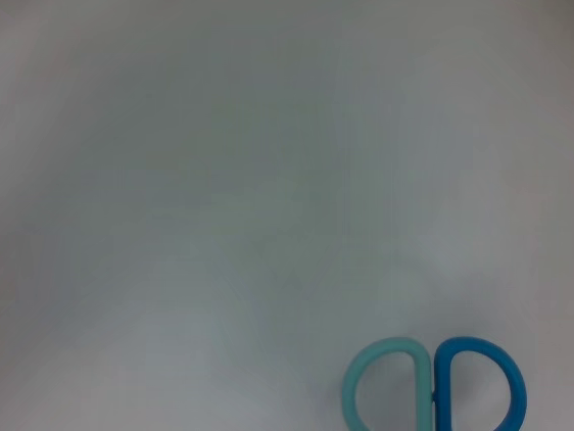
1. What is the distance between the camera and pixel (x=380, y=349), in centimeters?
roughly 23.5 centimeters
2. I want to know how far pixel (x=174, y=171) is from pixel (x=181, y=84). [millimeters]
roughly 40 millimeters
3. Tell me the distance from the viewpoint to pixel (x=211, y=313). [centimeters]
roughly 25.0 centimeters
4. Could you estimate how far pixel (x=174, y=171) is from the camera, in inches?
roughly 10.4 inches
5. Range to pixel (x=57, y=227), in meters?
roughly 0.266 meters
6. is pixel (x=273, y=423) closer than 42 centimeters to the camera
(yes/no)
yes
